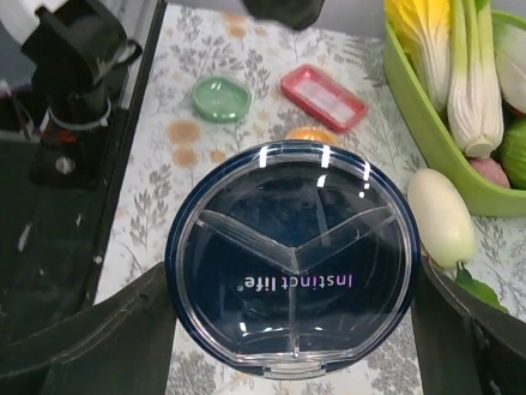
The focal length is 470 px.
### Planning a pinch grasp on the lid at 292,250: how wide is it? Tell me briefly.
Best guess: 70 mm.

